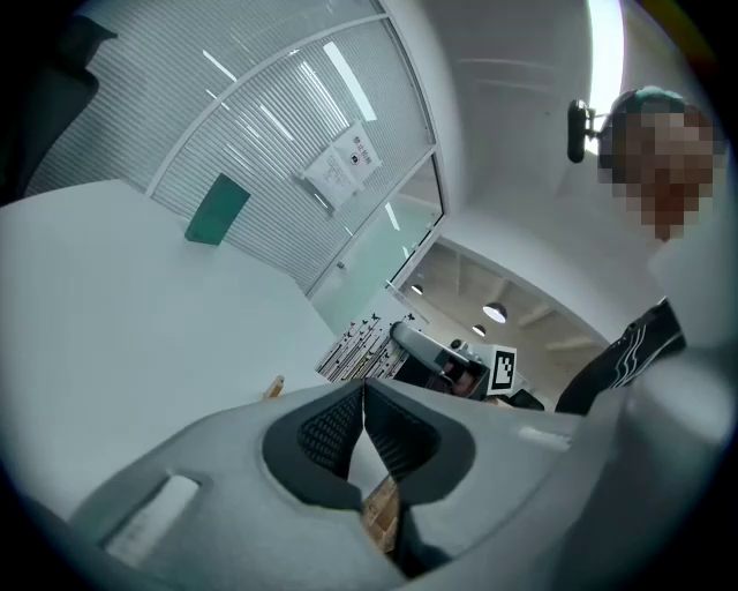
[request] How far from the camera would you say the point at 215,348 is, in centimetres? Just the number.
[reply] 26.1
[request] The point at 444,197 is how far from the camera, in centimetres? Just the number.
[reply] 180.8
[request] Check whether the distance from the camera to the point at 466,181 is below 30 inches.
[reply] Nope.
